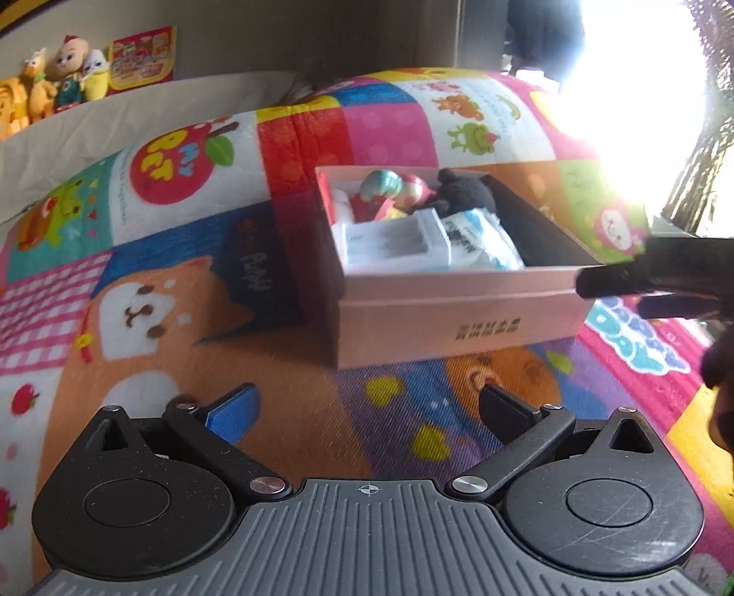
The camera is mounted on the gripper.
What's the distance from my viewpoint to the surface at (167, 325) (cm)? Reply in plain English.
22.9 centimeters from the camera.
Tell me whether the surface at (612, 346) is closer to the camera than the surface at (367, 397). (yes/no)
no
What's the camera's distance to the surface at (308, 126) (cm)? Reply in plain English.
It's 34.6 centimeters away.
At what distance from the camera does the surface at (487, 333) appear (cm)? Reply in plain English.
The surface at (487, 333) sits about 21.8 centimeters away.
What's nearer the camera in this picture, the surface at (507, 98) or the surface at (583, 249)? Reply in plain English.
The surface at (583, 249), I think.
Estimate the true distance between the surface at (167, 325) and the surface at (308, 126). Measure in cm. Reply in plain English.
They're about 25.9 centimeters apart.
